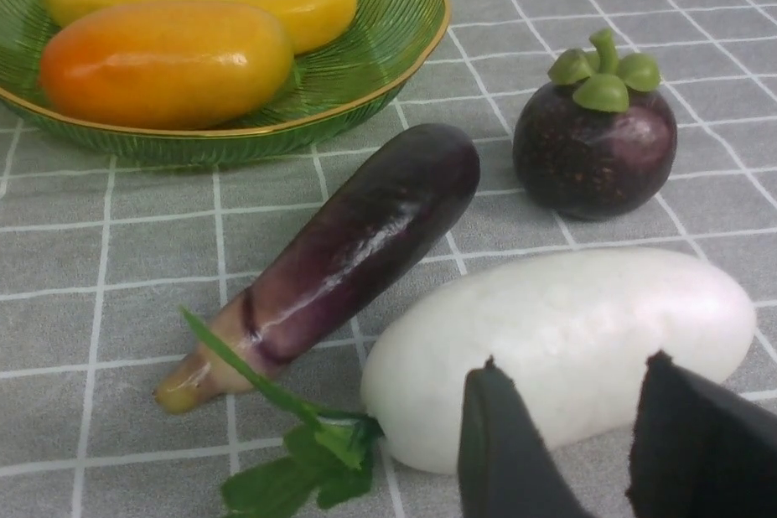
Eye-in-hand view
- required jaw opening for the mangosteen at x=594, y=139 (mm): 62
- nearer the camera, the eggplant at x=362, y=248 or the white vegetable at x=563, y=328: white vegetable
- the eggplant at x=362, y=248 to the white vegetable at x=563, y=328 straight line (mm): 80
